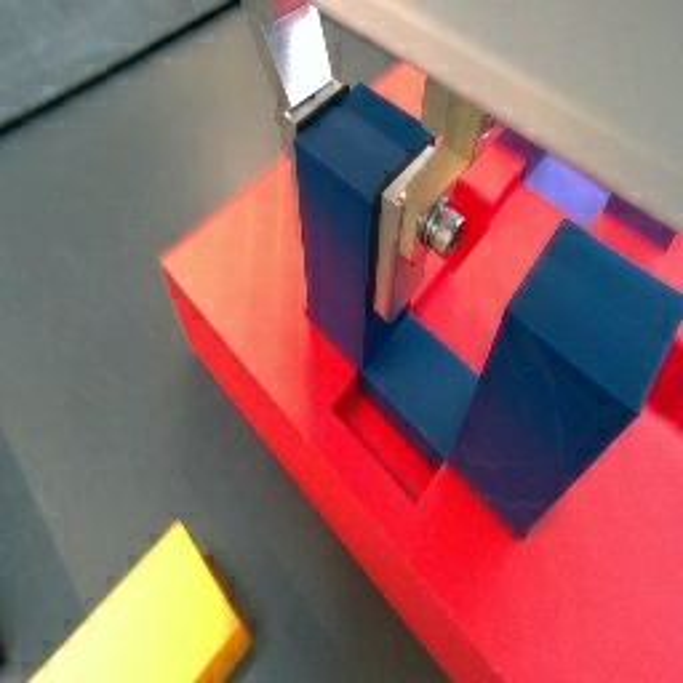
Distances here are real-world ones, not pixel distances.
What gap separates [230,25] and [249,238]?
10.60 inches

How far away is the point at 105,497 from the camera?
0.196 meters

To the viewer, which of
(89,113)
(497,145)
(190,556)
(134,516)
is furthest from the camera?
(89,113)

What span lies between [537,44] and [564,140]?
0.012 m

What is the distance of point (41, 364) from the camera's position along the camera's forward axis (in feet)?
0.743

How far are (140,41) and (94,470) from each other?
11.37 inches

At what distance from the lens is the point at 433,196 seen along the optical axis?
0.111m

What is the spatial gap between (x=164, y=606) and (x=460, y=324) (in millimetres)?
144

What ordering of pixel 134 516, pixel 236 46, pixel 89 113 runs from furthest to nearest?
pixel 236 46 > pixel 89 113 > pixel 134 516

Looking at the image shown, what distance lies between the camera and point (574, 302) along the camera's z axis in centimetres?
9.8

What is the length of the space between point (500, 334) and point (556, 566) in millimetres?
70

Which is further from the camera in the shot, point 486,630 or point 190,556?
point 190,556

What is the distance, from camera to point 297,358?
16.7cm

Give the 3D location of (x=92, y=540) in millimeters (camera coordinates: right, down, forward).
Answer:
(-110, 68, 187)

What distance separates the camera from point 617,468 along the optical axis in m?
0.148

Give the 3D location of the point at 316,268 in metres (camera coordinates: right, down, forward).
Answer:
(-0.007, -0.020, 0.155)

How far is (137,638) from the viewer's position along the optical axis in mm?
138

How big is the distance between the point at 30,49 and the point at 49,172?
0.084 metres

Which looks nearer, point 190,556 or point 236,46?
point 190,556

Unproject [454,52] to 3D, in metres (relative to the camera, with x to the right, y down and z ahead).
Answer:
(0.021, -0.038, 0.071)

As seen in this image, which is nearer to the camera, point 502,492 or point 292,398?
point 502,492

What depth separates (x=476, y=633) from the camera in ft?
0.410

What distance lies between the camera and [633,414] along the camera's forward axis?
85 mm
